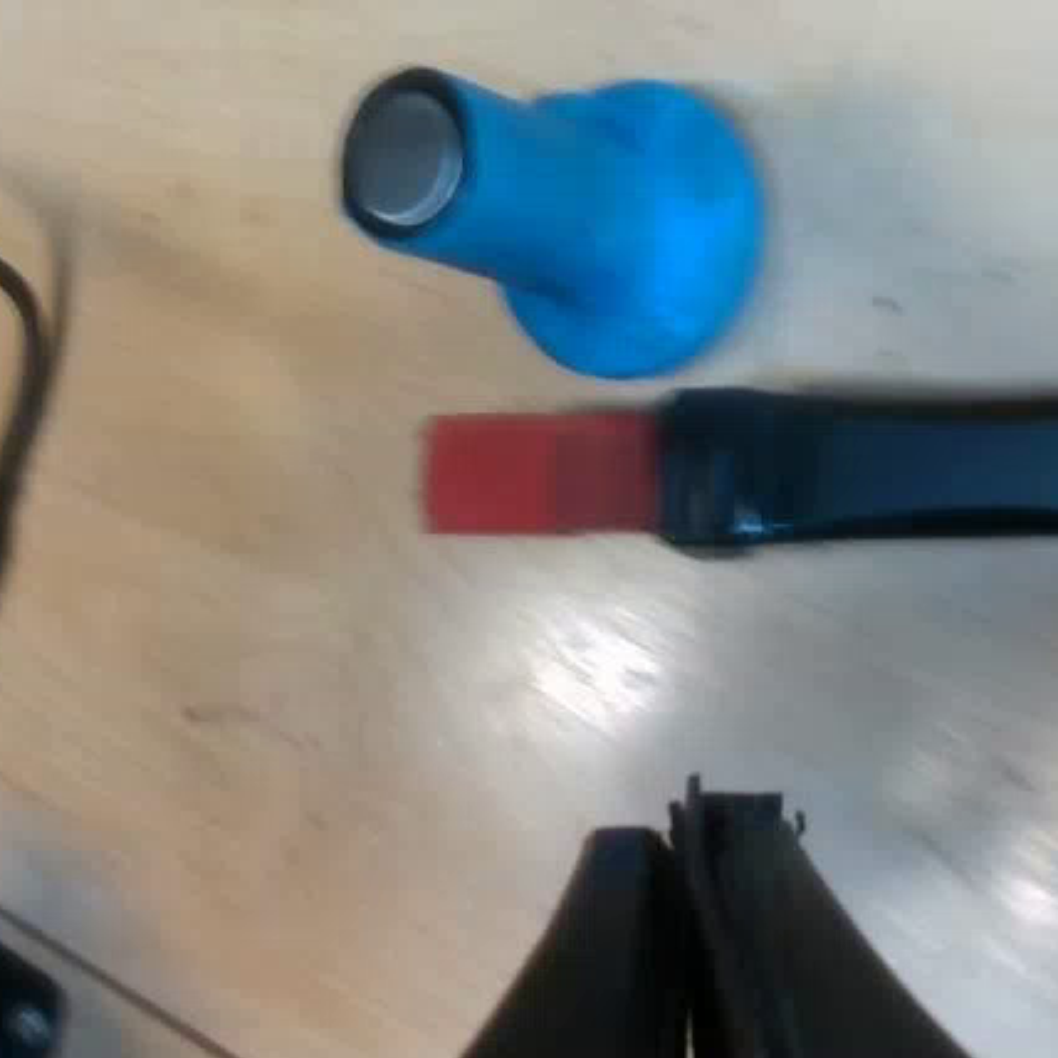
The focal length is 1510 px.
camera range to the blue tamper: 9.6 inches
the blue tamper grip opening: 1.7 inches
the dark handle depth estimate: 9.3 inches
